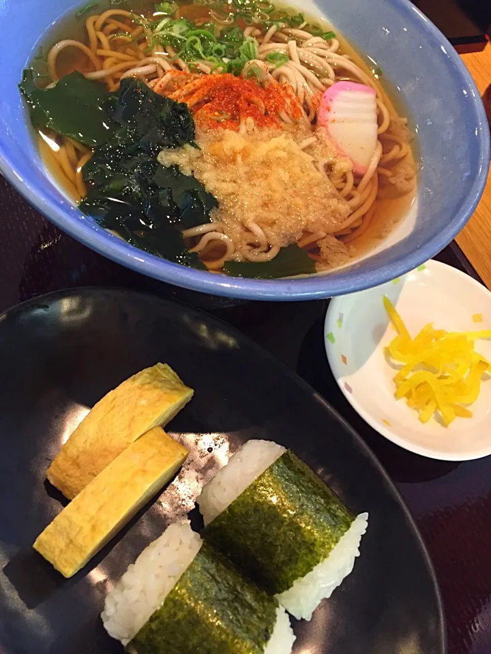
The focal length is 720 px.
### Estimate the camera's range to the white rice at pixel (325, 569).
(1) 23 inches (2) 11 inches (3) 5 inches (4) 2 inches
2

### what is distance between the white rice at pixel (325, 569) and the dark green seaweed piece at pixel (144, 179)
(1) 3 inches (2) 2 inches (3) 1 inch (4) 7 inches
4

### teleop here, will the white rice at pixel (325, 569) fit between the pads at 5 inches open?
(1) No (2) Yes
2

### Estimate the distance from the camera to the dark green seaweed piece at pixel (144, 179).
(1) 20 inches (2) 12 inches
2

